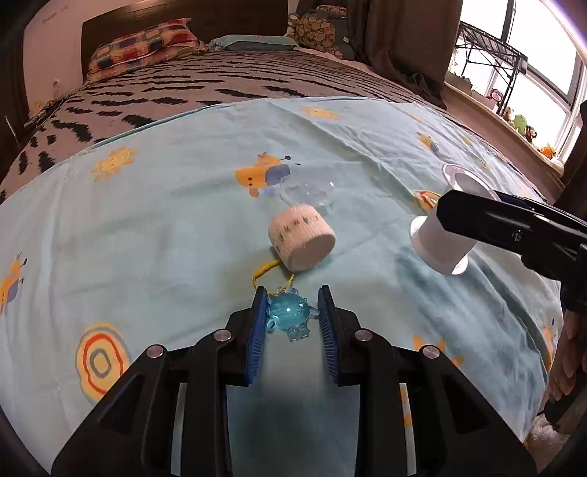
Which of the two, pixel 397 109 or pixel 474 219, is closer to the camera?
pixel 474 219

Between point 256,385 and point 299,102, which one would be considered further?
point 299,102

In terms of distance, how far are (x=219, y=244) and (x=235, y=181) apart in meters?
0.063

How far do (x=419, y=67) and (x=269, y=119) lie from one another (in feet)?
3.662

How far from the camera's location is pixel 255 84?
0.381m

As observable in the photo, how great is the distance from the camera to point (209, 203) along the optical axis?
15.7 centimetres

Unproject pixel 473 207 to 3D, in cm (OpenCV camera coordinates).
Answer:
(7.4, -1.2, 7.1)

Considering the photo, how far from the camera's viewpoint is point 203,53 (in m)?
0.805

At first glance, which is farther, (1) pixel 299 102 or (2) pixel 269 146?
(1) pixel 299 102

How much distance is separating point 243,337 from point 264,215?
0.093m

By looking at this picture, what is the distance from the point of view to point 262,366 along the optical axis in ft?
0.314

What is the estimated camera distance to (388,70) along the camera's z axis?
2.886 feet

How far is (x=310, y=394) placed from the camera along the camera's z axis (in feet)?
0.292

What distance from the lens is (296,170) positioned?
19.3cm

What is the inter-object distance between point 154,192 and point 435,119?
25.74 inches

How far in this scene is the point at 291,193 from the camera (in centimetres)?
17.3

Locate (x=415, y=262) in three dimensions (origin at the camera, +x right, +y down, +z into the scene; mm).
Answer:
(87, 19, 146)
